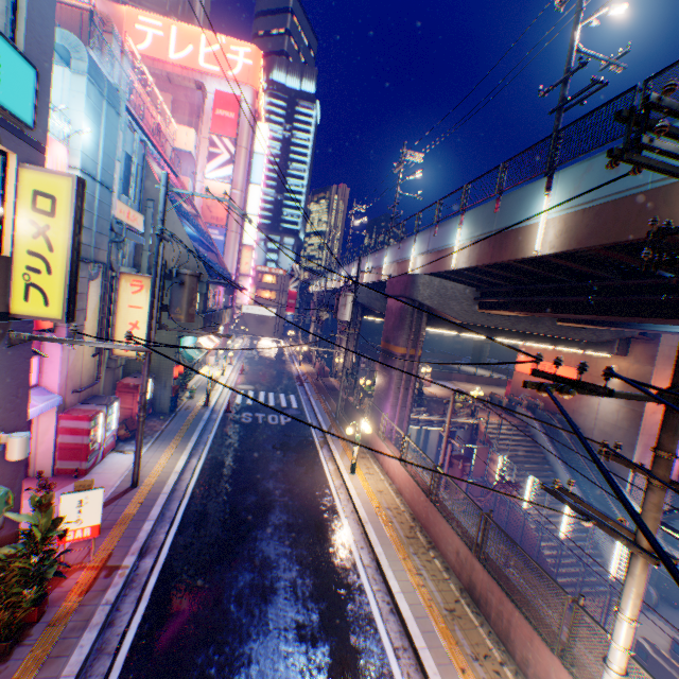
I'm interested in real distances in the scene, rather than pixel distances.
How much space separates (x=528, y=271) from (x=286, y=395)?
714 inches

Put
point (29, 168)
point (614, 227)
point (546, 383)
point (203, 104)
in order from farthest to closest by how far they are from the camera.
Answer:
point (203, 104) → point (614, 227) → point (29, 168) → point (546, 383)

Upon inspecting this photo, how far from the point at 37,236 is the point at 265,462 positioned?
11422mm

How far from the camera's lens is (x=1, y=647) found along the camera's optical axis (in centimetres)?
581

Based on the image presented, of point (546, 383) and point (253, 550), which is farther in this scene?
point (253, 550)

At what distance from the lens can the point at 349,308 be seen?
1975 cm

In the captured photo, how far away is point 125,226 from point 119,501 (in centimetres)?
947

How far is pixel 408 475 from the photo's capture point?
12.6 metres

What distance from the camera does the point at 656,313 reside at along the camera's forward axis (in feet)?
34.4

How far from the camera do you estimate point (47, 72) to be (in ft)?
19.5

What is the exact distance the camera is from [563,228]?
32.9 feet

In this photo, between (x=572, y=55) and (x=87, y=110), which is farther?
(x=572, y=55)

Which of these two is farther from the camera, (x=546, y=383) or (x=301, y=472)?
(x=301, y=472)

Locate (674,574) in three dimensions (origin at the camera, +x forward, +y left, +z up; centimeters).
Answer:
(146, -144, -101)

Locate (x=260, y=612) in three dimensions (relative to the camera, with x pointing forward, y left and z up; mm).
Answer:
(7539, 1755, -6067)

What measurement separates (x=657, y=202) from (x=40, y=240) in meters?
12.4

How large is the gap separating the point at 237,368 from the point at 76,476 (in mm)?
21155

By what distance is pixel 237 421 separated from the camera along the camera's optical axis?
18719mm

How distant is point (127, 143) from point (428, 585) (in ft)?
59.3

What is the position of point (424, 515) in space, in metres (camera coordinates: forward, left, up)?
(11.12, -2.80, -5.75)

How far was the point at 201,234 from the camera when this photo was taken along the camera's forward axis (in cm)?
2459

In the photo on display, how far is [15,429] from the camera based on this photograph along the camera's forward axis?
6.28m

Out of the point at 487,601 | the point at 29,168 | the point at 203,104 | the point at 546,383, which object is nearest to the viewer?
the point at 546,383
